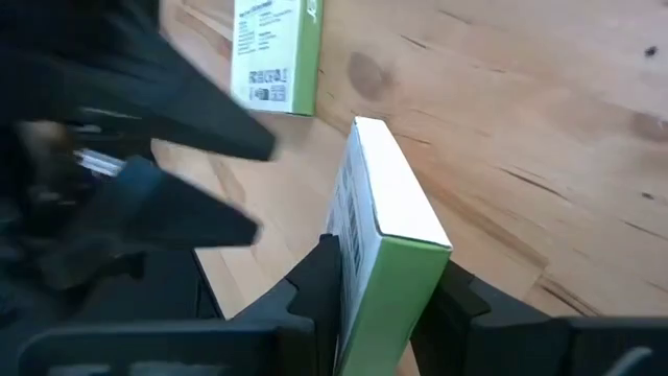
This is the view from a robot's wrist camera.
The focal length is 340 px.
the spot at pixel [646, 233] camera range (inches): 3.3
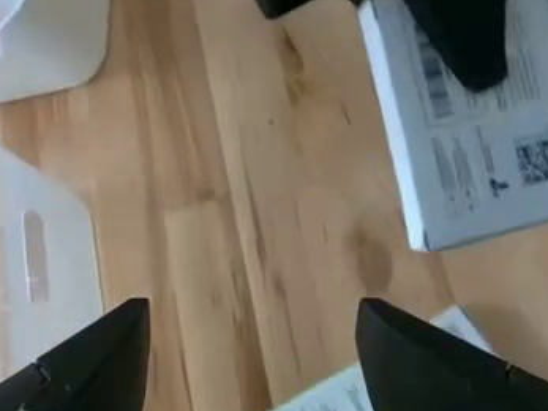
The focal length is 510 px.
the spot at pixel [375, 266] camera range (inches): 10.1
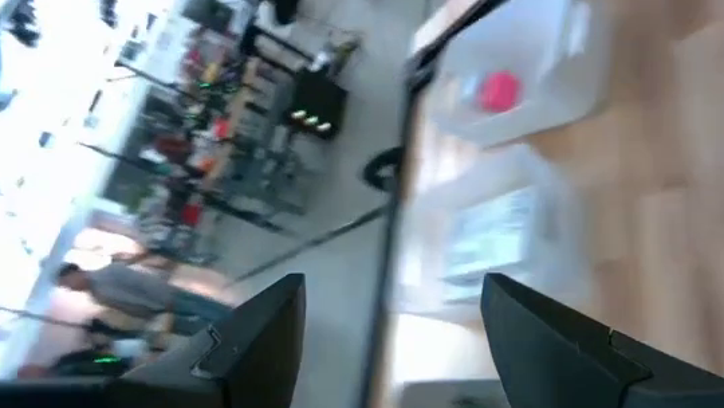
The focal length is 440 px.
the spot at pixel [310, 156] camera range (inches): 166.0
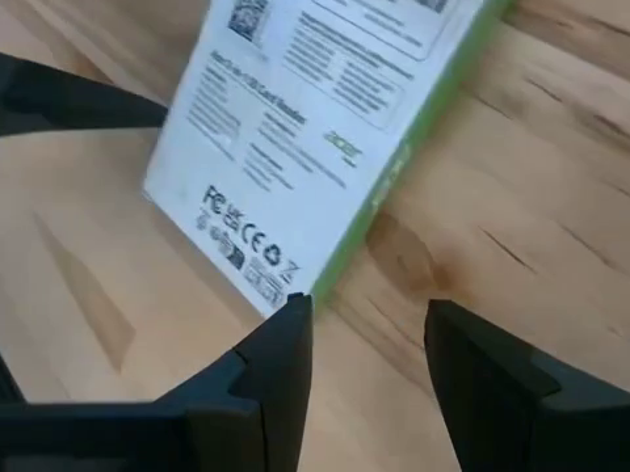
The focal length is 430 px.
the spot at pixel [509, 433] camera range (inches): 2.5
